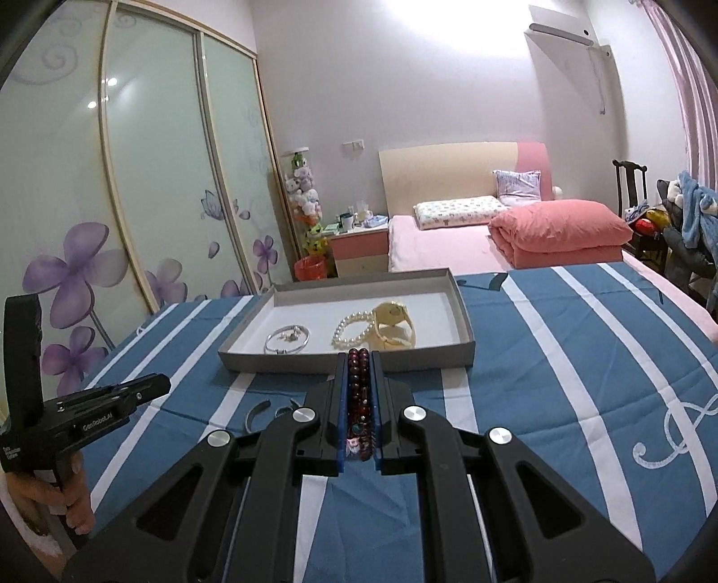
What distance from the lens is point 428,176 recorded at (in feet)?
6.691

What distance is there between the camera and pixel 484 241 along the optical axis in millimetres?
1457

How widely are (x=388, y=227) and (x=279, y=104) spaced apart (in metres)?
1.475

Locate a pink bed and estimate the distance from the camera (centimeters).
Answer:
(443, 248), 146.1 centimeters

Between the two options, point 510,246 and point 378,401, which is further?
point 510,246

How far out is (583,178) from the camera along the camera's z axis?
1810 millimetres

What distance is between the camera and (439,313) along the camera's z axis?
39.3 centimetres

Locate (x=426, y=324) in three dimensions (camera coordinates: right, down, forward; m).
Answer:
(0.095, 0.046, 0.376)

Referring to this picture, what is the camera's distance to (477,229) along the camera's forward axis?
5.437ft

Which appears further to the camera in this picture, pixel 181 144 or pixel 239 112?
pixel 239 112

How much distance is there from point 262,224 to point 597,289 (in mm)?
2004

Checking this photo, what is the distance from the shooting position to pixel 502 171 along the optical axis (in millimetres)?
1847

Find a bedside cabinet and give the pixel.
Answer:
(359, 244)

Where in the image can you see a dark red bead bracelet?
[359,395]

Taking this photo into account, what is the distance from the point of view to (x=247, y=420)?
0.848ft

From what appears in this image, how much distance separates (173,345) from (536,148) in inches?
103.93

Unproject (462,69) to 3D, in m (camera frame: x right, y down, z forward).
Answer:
(0.863, -1.846, 1.633)

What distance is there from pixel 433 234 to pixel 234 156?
4.683ft

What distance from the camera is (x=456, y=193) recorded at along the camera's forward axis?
2.049 m

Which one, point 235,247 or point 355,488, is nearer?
point 355,488
